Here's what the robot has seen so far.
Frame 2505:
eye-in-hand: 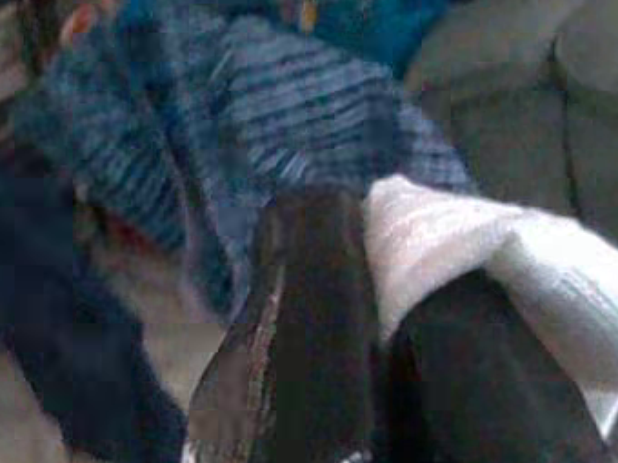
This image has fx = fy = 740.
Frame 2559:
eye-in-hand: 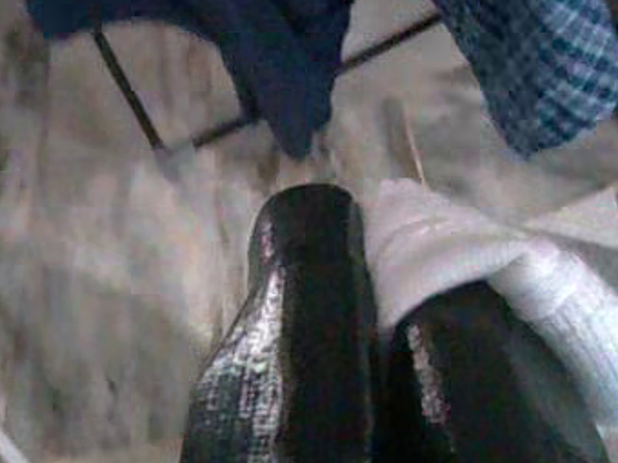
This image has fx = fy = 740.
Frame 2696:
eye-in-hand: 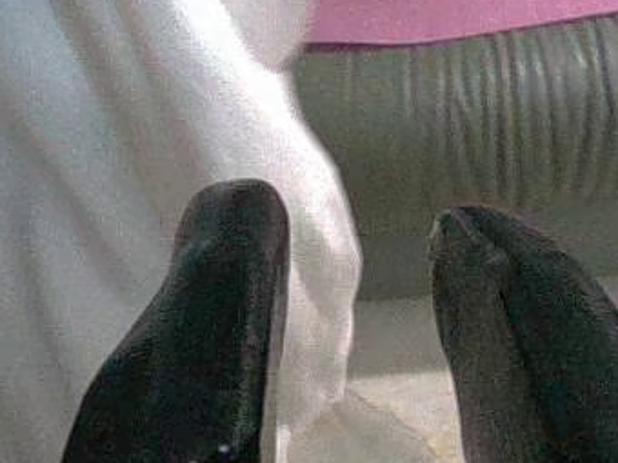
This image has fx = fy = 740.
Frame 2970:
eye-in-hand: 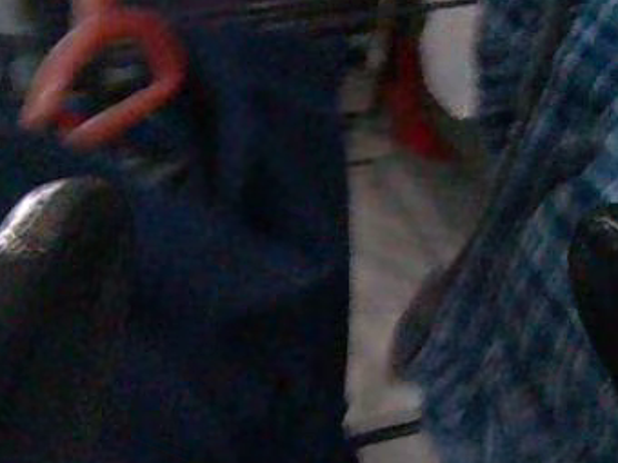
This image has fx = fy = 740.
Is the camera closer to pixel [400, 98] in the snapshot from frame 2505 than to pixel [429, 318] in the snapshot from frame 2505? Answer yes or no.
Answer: no
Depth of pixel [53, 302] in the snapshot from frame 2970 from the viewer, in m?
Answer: 0.073 metres
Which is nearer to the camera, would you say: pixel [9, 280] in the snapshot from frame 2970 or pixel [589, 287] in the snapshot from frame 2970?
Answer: pixel [9, 280] in the snapshot from frame 2970
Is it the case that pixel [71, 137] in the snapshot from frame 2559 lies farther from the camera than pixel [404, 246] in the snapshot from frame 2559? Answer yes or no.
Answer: yes
